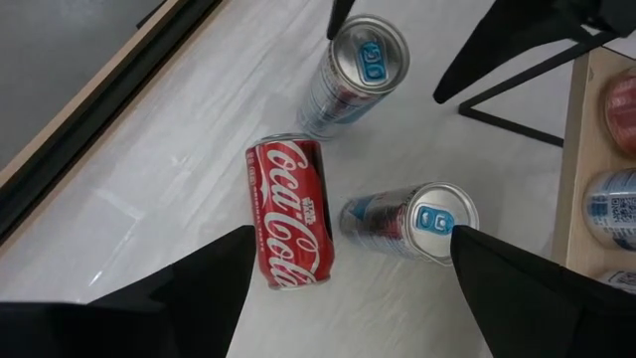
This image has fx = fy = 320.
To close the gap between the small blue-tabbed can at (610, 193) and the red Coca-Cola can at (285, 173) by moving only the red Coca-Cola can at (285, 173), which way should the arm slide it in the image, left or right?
right
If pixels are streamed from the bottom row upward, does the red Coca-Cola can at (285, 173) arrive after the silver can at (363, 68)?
no
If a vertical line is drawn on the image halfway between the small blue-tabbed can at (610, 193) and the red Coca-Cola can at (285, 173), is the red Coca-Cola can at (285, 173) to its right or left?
left
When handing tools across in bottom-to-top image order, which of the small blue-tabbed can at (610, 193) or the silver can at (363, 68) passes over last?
the silver can
